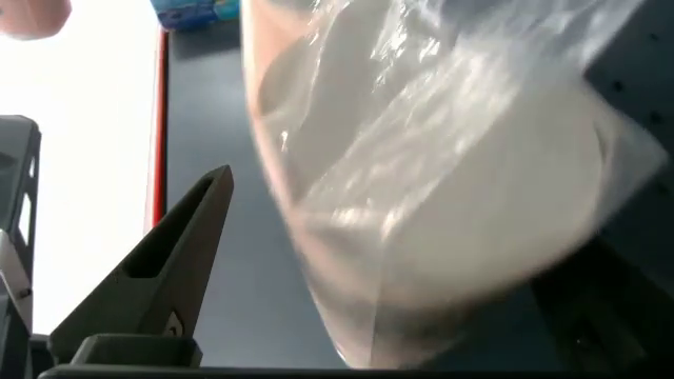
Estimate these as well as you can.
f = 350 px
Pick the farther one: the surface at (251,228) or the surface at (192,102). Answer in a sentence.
The surface at (192,102) sits farther back.
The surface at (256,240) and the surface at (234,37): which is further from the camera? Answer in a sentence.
It would be the surface at (234,37).
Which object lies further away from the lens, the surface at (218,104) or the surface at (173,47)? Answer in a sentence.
The farther one is the surface at (173,47).
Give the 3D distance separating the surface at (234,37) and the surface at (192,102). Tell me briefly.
approx 11.8 centimeters
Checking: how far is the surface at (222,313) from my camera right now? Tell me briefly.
Roughly 24.6 centimeters.
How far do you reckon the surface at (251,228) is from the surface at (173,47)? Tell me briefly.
approx 29.3 centimeters
